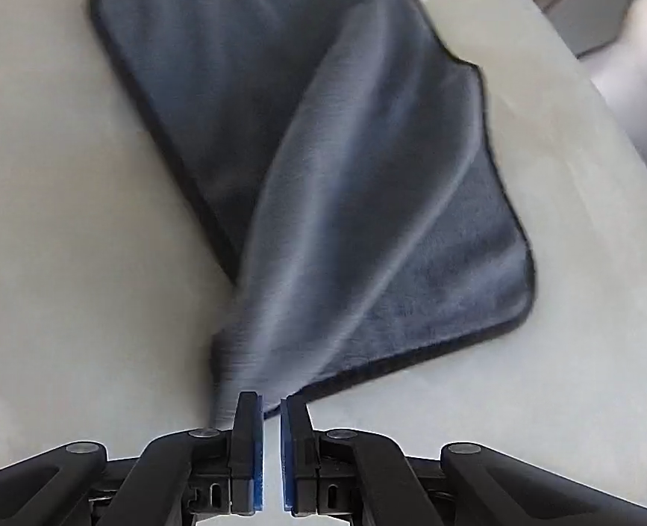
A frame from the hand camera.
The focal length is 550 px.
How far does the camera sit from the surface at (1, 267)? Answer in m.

approximately 0.224 meters

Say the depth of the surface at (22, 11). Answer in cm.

approximately 27.2 centimeters

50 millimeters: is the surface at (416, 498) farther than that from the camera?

yep

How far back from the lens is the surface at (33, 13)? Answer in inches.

approximately 10.8 inches

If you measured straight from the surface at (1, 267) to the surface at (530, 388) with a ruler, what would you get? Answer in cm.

approximately 31.4 centimeters

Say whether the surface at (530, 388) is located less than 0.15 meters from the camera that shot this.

nope

